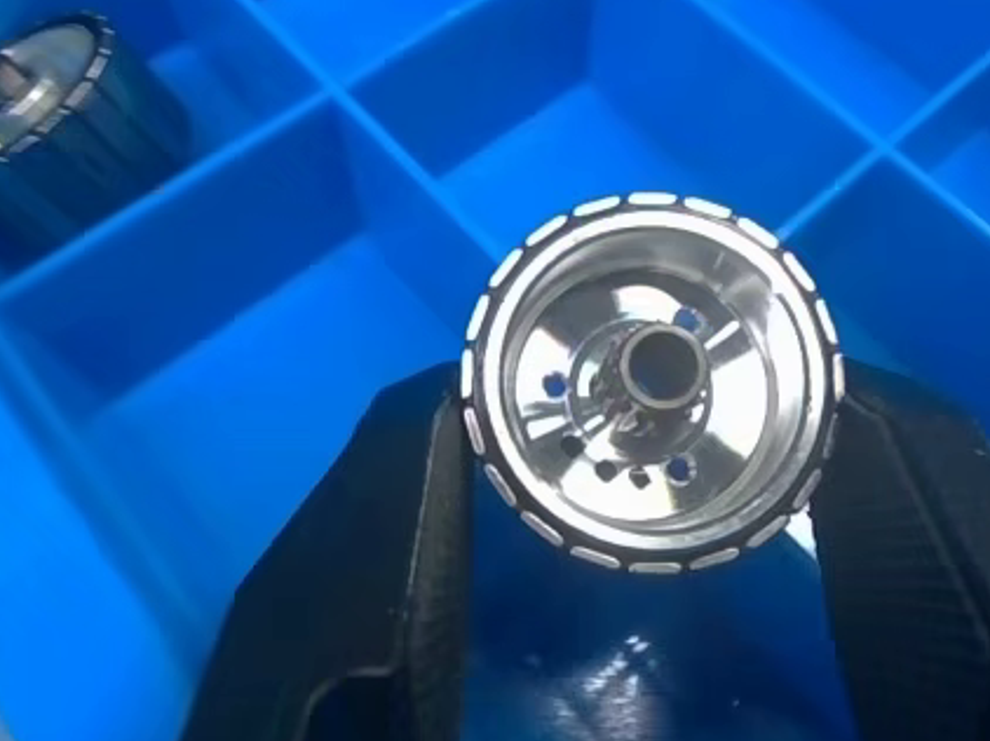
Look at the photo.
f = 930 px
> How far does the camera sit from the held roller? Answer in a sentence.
Seen from the camera, the held roller lies at a depth of 0.095 m.
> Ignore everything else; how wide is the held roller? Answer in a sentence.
The estimated width of the held roller is 0.038 m.
